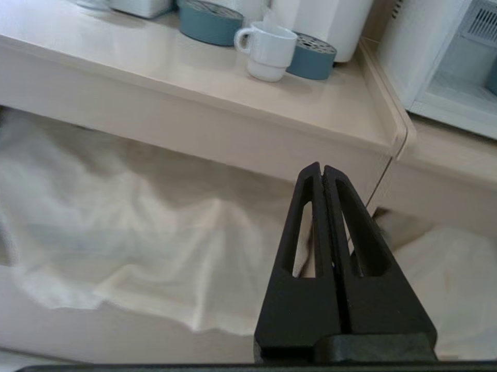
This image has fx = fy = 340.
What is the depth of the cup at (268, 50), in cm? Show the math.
Real size ~ 8.3 cm
Edge pixels: (246, 27), (286, 68)
Size in pixels = sqrt((286 - 246)**2 + (68 - 27)**2) = 57 px
Distance = focal length * real size / size in pixels = 340 * 8.3 / 57 = 49.5 cm
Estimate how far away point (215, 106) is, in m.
0.452
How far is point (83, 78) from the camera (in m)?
0.439
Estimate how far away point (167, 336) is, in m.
0.792
